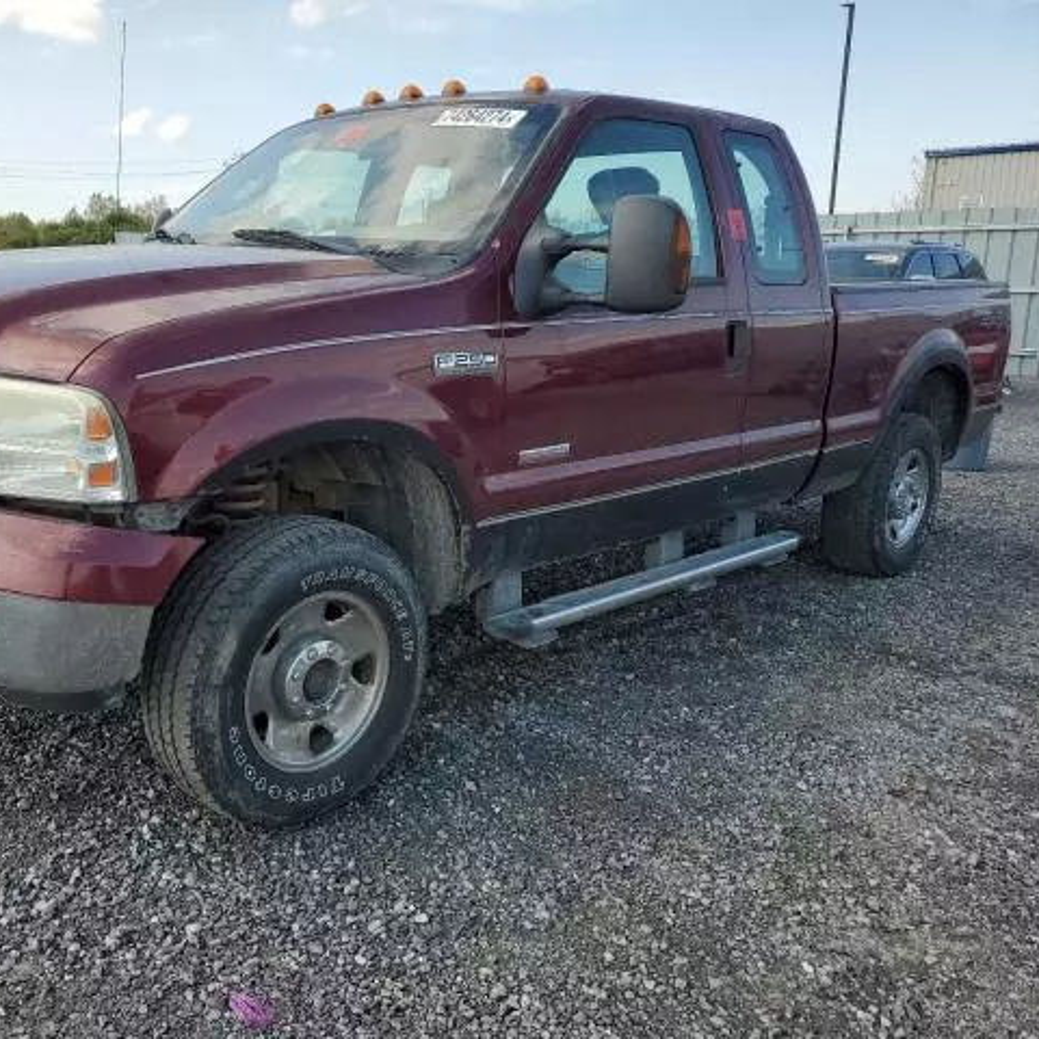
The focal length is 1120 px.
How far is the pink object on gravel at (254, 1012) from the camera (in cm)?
231.0
